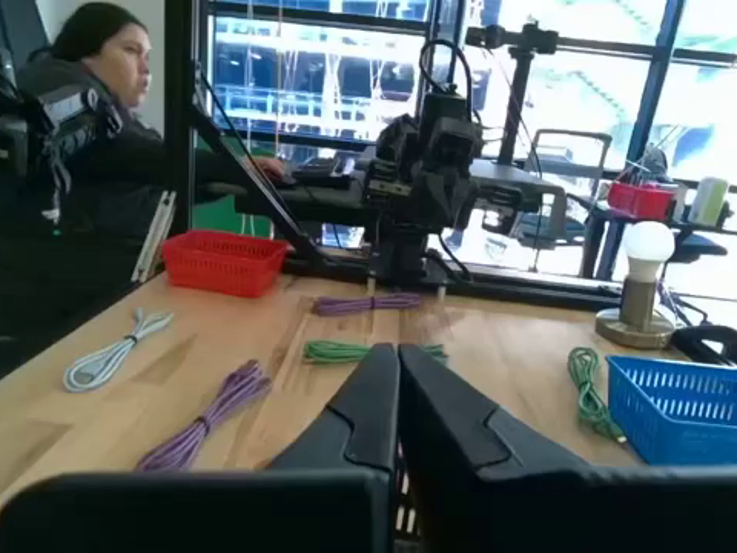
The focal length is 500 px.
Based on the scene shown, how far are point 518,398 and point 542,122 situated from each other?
11.471ft

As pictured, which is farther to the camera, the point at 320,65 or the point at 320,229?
the point at 320,65

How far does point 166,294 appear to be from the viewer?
645 millimetres

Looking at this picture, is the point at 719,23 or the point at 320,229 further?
the point at 719,23

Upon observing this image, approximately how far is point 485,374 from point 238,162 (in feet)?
1.524

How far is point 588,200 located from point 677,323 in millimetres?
2311

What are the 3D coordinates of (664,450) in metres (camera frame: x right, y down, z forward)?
(0.234, 0.138, 0.396)

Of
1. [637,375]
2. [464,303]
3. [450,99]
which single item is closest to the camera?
[637,375]

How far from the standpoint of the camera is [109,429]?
1.243 ft

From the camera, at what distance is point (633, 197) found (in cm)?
230.8

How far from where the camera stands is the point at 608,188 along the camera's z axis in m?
2.551

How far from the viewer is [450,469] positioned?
0.219ft

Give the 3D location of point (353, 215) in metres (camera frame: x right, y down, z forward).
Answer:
(-0.033, -0.136, 1.120)

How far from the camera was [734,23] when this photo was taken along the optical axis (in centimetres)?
340.5

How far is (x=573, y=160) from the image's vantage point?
3.464 meters

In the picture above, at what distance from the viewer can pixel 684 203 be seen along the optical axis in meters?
2.321

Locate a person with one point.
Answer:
(122, 62)
